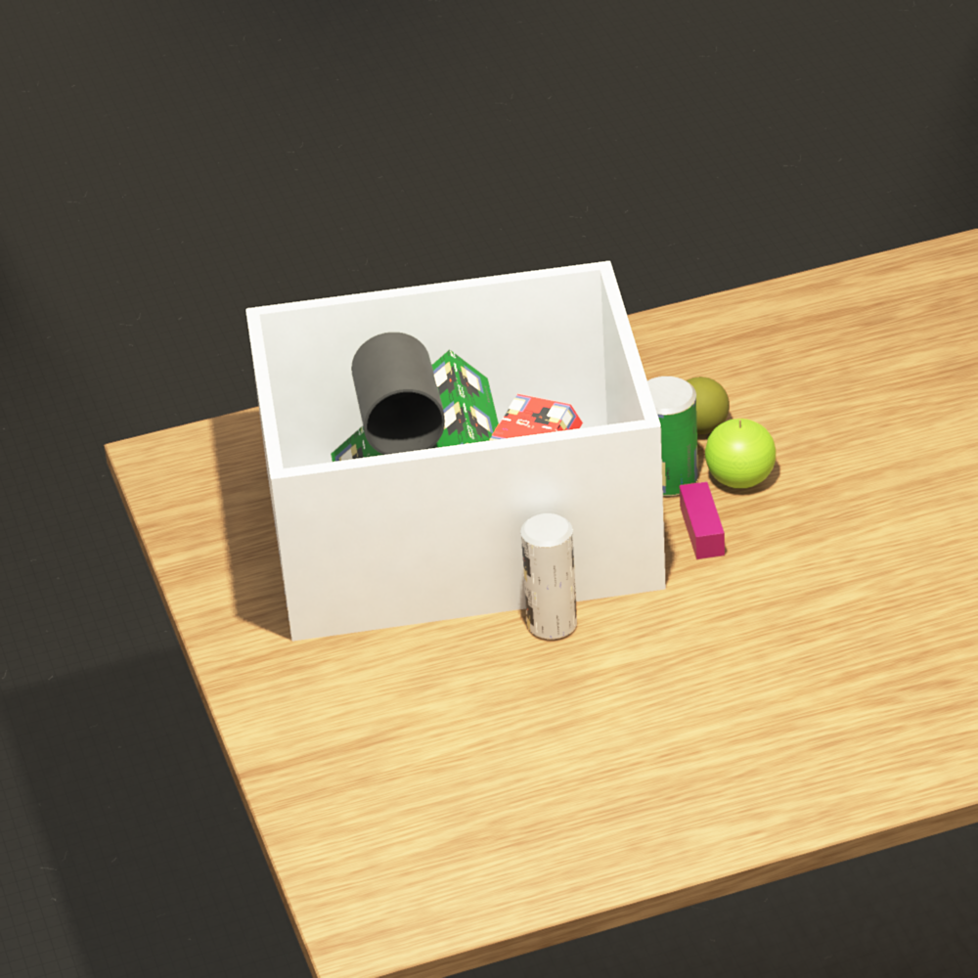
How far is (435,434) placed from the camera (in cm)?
335.4

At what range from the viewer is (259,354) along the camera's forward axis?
3.433m

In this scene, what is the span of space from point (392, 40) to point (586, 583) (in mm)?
2294

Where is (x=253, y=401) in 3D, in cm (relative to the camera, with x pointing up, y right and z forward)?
(12.9, -34.6, 474.8)

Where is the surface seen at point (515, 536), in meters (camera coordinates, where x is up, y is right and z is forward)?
(-0.049, 0.028, 3.359)

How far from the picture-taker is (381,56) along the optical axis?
5482 millimetres

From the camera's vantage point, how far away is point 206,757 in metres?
4.162

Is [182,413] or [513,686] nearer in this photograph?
[513,686]

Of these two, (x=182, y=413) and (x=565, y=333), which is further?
(x=182, y=413)

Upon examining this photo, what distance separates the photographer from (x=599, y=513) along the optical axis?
3357mm

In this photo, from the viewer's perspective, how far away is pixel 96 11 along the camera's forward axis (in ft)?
18.554

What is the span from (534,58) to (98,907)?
6.603 ft

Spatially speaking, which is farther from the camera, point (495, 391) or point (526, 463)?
point (495, 391)

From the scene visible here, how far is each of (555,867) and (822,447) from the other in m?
0.707

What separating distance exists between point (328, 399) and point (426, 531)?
0.979 feet

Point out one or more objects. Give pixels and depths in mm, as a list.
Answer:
- mug [397,394]: 3441 mm
- block [701,520]: 3468 mm

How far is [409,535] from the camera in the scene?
333.8 centimetres

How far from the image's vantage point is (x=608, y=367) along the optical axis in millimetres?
3562
